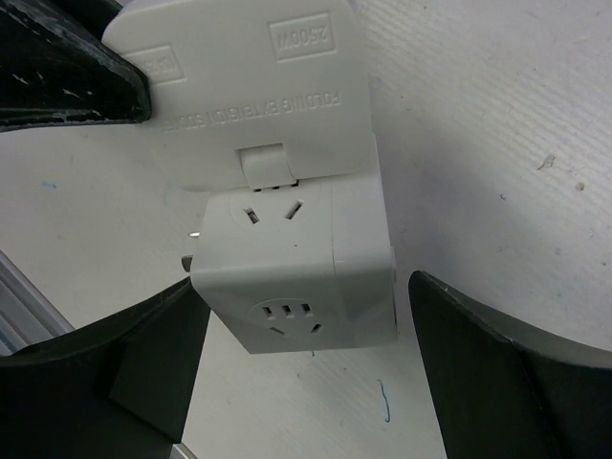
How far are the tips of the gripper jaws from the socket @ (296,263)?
Around 4.9 cm, I'd say.
